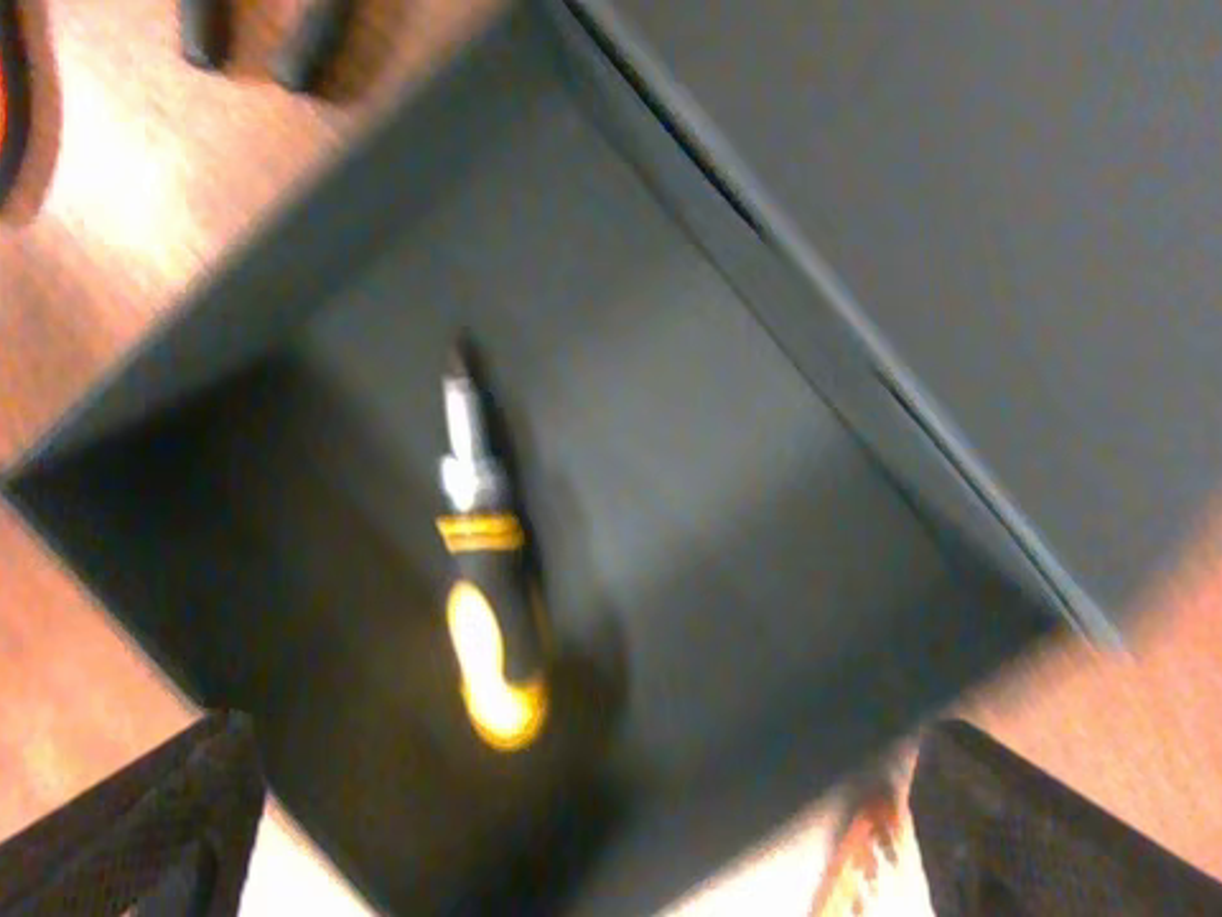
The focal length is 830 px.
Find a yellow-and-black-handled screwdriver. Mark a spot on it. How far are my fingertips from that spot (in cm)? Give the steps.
Where the fingertips would meet: pixel (584, 758), depth ≈ 9.5 cm
Yellow-and-black-handled screwdriver: pixel (495, 599), depth ≈ 24.6 cm
Forward = object depth - fingertip depth = 24.6 - 9.5 = 15.1 cm
Right of the fingertips ≈ -2.7 cm
Down from the fingertips ≈ 0.8 cm
Distance = √(forward² + right² + down²) = √(15.1² + (-2.7)² + 0.8²) = 15.4 cm
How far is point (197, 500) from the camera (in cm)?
26.3
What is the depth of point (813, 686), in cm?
26.2
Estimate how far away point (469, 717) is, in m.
0.28
